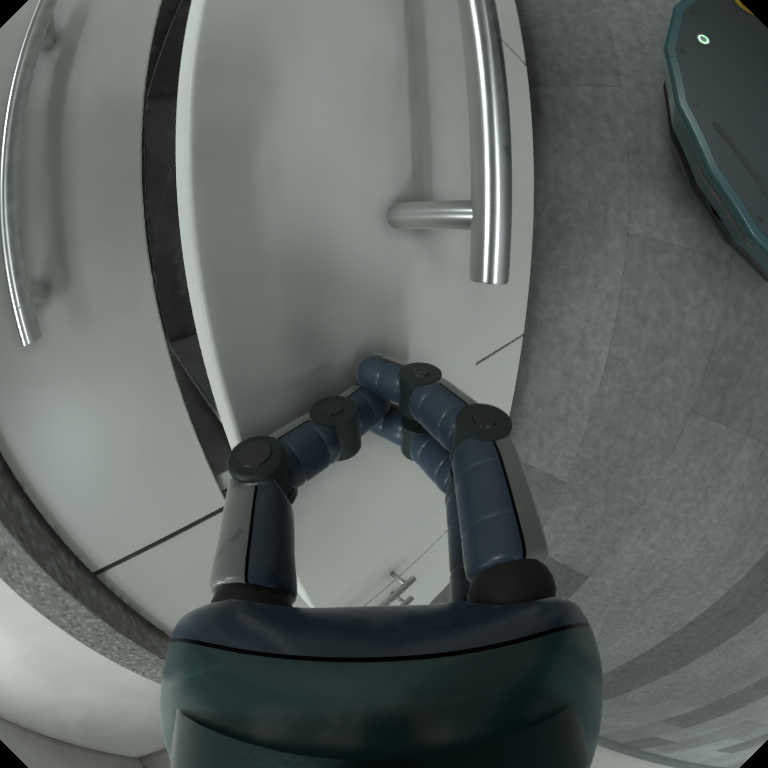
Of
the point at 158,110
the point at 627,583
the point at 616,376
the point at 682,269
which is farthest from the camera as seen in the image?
the point at 627,583

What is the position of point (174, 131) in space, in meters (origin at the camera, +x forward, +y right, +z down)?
(0.329, -0.358, -0.432)

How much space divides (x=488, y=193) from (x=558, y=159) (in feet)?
2.29

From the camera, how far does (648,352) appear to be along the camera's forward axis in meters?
0.51

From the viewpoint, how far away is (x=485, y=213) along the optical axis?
74 mm

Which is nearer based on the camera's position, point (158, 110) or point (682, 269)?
point (158, 110)

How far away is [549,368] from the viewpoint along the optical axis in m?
0.71

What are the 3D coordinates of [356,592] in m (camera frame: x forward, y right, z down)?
(0.436, -0.045, 0.340)

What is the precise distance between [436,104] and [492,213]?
75 mm

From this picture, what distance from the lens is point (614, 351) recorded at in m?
0.57

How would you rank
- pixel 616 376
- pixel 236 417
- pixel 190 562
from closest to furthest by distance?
pixel 236 417 → pixel 190 562 → pixel 616 376

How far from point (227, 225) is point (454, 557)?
0.10 meters

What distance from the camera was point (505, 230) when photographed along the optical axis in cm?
7.5

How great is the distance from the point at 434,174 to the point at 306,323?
0.270ft

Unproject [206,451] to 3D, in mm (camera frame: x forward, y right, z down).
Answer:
(259, -166, 63)

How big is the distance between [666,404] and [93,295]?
0.88 meters

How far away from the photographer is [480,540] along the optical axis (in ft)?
0.16

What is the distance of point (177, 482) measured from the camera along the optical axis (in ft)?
0.61

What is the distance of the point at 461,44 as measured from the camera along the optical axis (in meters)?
0.09

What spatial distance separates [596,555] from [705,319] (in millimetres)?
754

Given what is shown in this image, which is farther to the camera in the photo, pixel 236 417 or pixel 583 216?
pixel 583 216

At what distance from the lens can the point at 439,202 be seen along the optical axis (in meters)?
0.09
